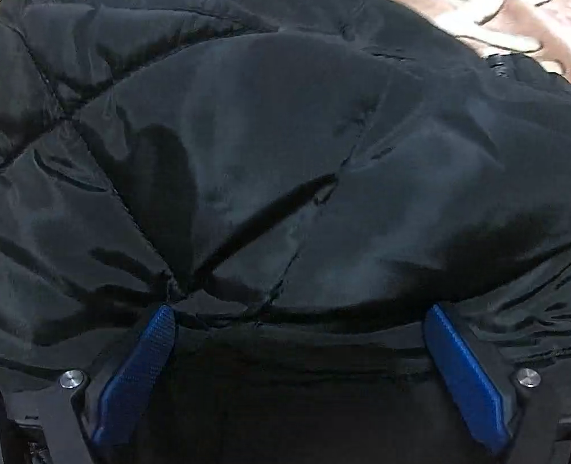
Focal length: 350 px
the surface at [254, 317] distance from lens: 4 in
distance camera to the surface at [198, 233]: 4 in
depth reading for the surface at [398, 129]: 4 in
sensor-to-surface at [511, 145] distance: 4 in
depth at the surface at [484, 306]: 4 in
the surface at [153, 172] z distance from camera: 4 in
the surface at [473, 145] depth value: 4 in
